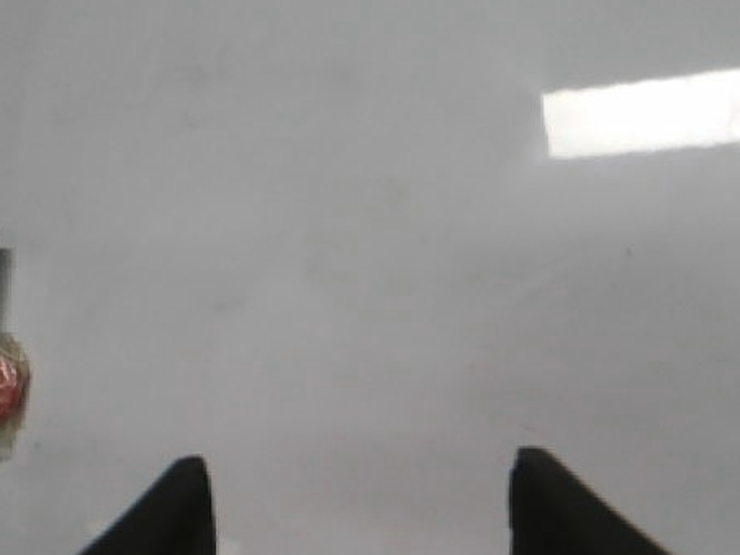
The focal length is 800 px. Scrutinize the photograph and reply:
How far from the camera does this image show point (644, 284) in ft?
0.843

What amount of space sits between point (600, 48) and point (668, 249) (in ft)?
0.243

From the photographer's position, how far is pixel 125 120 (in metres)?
0.350

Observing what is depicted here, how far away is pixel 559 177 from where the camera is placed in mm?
273

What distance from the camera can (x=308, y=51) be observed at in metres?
0.321

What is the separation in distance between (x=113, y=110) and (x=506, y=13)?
17.4 centimetres

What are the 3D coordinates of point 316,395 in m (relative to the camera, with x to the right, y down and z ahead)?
(-0.019, 0.043, 0.292)

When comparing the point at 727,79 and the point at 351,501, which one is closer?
the point at 727,79

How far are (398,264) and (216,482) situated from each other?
0.349 feet

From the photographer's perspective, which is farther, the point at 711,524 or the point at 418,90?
the point at 418,90

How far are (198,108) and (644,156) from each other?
0.179 m

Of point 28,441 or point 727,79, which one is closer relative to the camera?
point 727,79

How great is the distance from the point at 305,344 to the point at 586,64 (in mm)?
140

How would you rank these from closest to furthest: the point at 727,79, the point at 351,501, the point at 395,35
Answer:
the point at 727,79 < the point at 351,501 < the point at 395,35

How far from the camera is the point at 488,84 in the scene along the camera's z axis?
0.290m

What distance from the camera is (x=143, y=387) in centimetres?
32.0

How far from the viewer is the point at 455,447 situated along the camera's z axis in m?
0.269

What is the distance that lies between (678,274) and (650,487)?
0.066 m

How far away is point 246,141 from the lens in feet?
1.064

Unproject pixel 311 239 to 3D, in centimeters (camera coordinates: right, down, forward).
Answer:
(-2.2, -1.4, 30.5)

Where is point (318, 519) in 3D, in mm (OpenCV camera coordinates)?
(-18, 86, 282)

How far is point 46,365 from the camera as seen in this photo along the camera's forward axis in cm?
34.0

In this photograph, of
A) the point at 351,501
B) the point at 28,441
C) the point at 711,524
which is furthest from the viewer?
the point at 28,441
